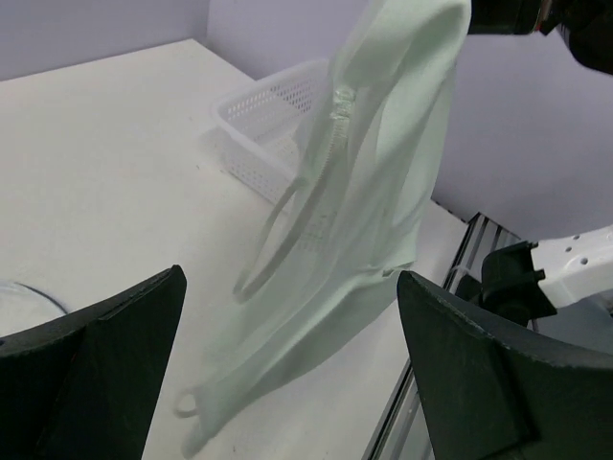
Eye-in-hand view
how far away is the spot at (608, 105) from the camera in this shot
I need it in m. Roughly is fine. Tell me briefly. Around 0.54 m.
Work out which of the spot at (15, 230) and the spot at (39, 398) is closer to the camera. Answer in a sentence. That's the spot at (39, 398).
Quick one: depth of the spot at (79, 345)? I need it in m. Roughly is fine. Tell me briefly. Estimated at 0.08 m.
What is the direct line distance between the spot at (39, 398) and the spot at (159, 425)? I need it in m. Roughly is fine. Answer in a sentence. My estimate is 0.32 m.
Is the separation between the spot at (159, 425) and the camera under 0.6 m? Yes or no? Yes
